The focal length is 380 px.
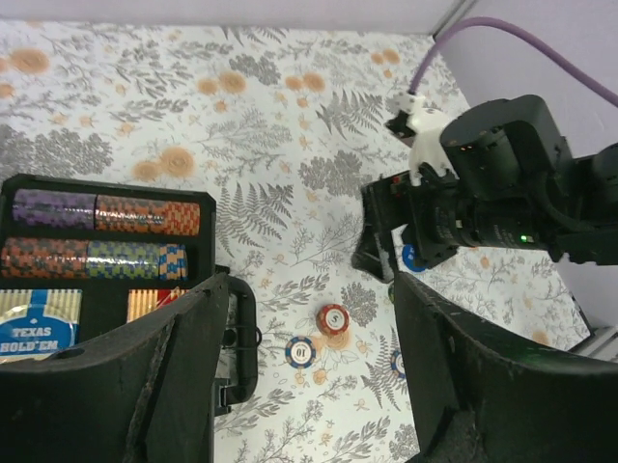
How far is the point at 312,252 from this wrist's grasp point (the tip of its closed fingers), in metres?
0.387

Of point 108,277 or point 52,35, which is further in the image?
point 52,35

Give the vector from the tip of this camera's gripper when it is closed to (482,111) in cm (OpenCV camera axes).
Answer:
(12.2, -10.7, 12.0)

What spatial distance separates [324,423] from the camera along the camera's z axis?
1.503 ft

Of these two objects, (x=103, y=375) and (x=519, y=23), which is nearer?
(x=103, y=375)

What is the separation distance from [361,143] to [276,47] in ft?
0.730

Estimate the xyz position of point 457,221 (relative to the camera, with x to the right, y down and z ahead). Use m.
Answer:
(0.123, -0.010, 0.325)

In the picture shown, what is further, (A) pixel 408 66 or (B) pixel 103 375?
(A) pixel 408 66

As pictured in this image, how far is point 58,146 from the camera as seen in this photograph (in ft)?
1.493

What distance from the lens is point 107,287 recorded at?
1.220ft

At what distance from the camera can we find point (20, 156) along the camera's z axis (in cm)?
43.5

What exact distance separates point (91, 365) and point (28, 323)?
13.73 inches

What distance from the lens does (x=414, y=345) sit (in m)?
0.117

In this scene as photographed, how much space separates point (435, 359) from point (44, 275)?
0.384 m

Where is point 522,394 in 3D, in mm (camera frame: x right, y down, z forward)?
(32, 25, 57)

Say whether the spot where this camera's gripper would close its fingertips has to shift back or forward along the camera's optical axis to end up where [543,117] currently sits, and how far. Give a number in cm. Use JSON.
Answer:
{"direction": "forward", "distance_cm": 9.9}

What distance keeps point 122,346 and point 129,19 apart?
2.073 feet

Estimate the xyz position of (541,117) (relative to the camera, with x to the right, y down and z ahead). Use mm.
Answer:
(149, -76, 246)

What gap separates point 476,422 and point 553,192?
0.234 m

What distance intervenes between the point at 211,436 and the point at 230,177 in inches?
12.69

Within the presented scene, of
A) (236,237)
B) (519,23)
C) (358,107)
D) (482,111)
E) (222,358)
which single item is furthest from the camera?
(519,23)

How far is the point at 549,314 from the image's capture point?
2.217 ft

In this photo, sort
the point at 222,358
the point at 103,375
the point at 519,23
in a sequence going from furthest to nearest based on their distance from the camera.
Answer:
the point at 519,23 > the point at 222,358 > the point at 103,375

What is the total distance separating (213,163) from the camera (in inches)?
20.75

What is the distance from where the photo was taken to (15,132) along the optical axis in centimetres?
44.2

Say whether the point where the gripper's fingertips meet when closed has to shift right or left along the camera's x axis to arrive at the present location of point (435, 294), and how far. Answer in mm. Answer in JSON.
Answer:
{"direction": "right", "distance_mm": 40}

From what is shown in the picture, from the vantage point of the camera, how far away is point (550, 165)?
252 mm
